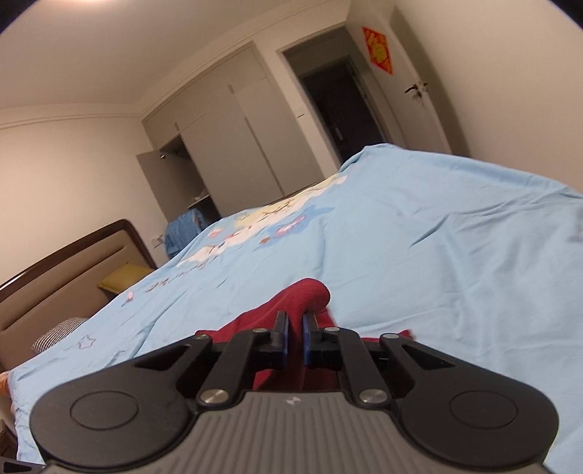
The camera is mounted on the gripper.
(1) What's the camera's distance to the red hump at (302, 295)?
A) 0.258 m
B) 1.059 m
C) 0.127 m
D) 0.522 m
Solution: C)
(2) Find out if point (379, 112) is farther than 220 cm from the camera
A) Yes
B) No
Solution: A)
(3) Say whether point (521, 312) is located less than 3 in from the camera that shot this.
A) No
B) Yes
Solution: A)
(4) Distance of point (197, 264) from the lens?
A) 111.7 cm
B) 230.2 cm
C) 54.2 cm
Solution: A)
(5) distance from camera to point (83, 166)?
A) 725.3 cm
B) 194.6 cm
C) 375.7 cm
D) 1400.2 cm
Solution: B)
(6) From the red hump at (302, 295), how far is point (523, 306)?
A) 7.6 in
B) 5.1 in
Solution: A)
